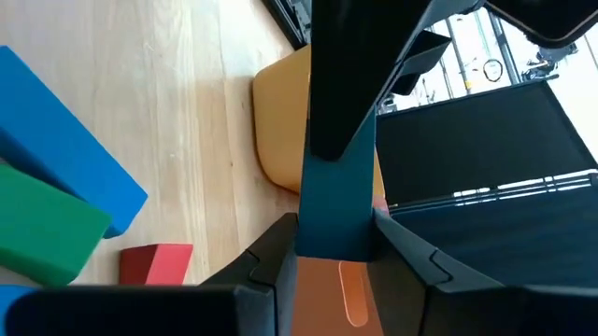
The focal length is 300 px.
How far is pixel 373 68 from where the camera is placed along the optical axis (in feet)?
0.31

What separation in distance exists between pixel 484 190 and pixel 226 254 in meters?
1.29

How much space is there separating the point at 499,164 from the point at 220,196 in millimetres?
1317

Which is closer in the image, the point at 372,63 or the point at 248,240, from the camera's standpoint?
the point at 372,63

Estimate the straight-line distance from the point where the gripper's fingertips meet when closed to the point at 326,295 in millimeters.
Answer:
208

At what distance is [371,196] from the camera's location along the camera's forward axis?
0.10 m

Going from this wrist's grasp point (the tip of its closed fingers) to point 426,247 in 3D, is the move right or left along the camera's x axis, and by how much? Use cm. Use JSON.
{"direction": "right", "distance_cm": 2.0}

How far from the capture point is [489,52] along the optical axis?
3.37m

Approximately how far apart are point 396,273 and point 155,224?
0.539 feet

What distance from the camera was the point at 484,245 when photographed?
1.25m

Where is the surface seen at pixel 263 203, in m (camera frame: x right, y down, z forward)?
(-0.042, 0.040, 0.345)

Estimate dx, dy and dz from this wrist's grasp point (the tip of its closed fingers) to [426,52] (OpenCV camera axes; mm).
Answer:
(42, -67, 17)

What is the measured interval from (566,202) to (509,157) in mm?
257

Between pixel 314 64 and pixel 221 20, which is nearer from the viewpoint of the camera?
pixel 314 64

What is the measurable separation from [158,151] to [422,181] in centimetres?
130.3

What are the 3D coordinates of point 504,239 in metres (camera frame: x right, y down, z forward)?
(0.827, 0.291, 1.226)

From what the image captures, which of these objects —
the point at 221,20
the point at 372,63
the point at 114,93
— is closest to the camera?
the point at 372,63

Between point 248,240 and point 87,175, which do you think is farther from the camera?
point 248,240

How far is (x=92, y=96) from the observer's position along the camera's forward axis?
0.544 ft

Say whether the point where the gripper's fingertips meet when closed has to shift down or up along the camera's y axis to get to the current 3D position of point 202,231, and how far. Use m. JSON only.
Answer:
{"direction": "down", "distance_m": 0.030}

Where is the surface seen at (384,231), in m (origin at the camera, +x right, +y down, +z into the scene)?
(0.023, 0.018, 0.084)

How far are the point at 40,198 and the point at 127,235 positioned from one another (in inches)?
2.21

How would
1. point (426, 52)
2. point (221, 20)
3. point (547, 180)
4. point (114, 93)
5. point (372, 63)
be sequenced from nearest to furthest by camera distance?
point (372, 63) → point (426, 52) → point (114, 93) → point (221, 20) → point (547, 180)

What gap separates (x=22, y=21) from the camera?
140 mm

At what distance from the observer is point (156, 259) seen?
0.513 feet

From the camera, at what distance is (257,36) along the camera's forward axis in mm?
444

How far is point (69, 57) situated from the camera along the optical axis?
6.20 inches
